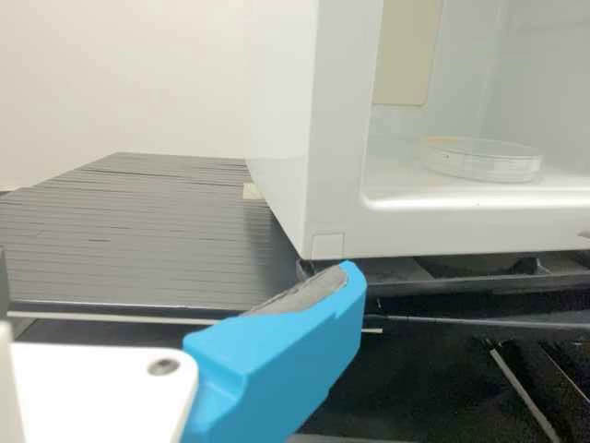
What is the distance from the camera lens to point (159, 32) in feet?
2.593

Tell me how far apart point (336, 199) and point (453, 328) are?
112 millimetres

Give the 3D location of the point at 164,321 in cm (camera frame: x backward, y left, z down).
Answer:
(-28.4, 8.9, 6.9)

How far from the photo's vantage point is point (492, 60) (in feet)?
1.576

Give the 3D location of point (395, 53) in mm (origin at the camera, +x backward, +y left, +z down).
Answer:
(-468, -113, -188)

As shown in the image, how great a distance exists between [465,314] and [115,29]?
0.801 metres

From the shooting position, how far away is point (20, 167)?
0.878 m

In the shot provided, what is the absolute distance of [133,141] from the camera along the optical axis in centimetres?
86.2

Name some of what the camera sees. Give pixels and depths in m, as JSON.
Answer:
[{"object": "petri dish", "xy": [481, 161], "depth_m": 0.312}]

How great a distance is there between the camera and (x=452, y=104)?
0.493 m

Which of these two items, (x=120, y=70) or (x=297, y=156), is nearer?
(x=297, y=156)

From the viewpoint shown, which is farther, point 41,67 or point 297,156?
point 41,67

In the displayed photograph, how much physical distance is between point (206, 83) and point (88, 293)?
62.2cm

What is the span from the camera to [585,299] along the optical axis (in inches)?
11.67

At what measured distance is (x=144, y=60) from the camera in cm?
80.7

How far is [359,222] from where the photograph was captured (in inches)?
9.88

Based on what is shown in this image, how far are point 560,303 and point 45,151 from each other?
930mm

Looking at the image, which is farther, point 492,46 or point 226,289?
point 492,46
